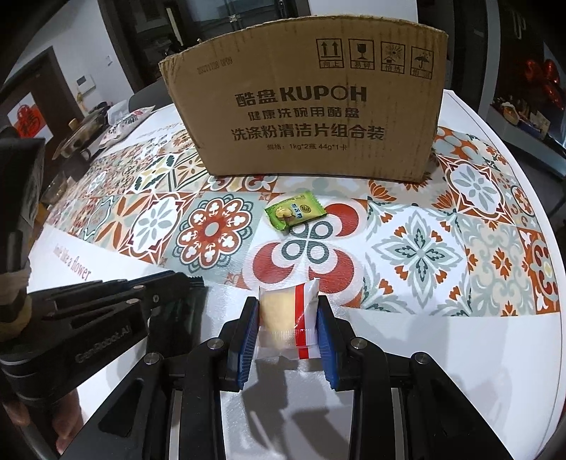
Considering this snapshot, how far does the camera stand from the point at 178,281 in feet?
0.459

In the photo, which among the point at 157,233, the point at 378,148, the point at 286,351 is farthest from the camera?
the point at 157,233

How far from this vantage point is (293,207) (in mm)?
178

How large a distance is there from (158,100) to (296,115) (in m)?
0.919

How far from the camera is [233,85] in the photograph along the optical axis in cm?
13.7

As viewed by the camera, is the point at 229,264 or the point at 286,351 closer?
the point at 286,351

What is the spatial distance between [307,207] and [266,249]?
0.049 metres

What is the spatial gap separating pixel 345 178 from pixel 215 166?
140 millimetres

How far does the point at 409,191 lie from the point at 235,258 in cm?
17.4

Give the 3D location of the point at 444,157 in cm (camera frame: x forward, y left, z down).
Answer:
(20.4, -19.7, -10.8)

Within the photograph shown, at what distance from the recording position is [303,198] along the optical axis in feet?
0.620

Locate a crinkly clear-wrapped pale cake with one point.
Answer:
(283, 311)

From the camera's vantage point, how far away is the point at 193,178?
0.840 ft

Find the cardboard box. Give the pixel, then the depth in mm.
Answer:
(308, 117), 154 mm

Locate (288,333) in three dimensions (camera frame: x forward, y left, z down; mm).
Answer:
(99, -1, 44)

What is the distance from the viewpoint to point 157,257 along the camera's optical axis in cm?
19.4

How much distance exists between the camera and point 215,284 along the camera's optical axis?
0.167 metres

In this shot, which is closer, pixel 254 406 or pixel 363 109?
pixel 254 406

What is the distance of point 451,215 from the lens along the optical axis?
0.525 ft
